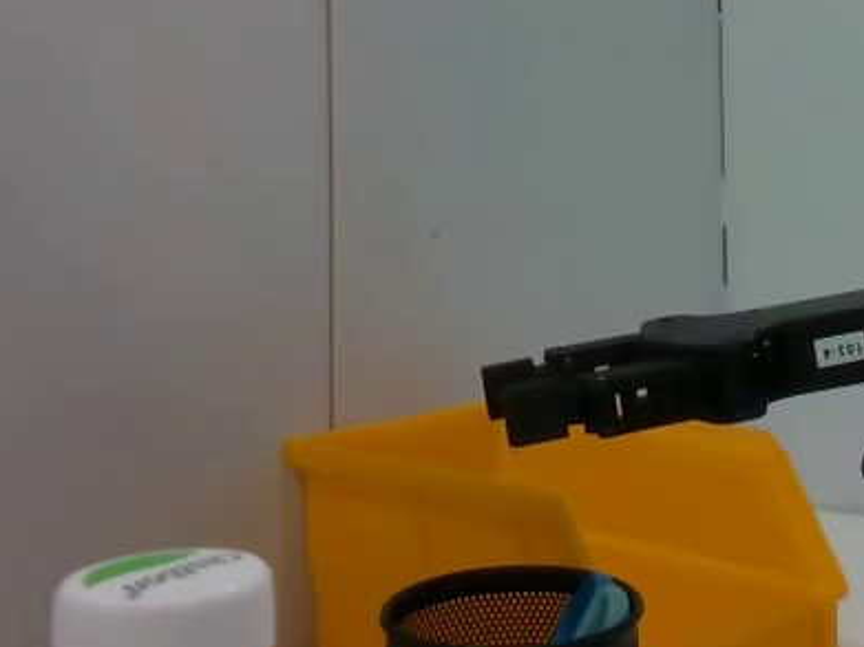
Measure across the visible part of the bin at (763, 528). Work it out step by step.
Actual size ~ 23.3 cm
Opposite edges: (308, 534), (823, 534)
Size in pixels = 823 - 308 = 515 px
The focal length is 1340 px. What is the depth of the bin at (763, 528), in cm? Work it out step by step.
Depth = focal length * actual size / size in pixels = 1340 * 23.3 / 515 = 60.6 cm
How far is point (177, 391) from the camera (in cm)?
57.3
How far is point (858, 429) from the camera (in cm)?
95.2
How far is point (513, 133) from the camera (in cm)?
78.1
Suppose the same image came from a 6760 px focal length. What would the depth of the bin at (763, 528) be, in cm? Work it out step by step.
Depth = focal length * actual size / size in pixels = 6760 * 23.3 / 515 = 305.8 cm
